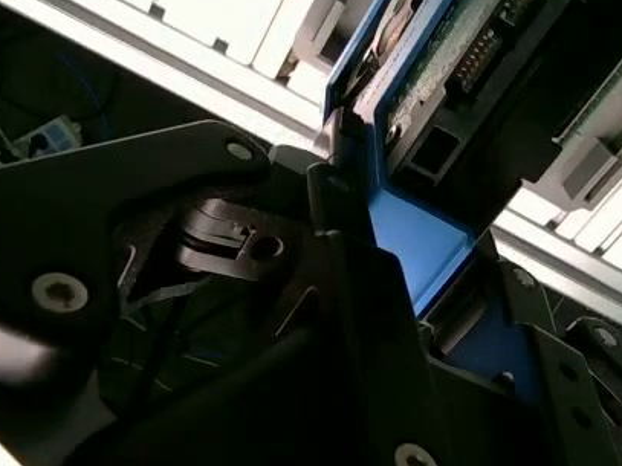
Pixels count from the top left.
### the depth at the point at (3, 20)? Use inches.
46 inches

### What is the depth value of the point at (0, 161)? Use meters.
1.30 meters

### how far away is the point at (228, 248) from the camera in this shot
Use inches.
4 inches

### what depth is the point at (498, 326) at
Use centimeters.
11 centimeters

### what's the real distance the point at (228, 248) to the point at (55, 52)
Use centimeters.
124 centimeters

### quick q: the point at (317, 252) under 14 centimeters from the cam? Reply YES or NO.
YES

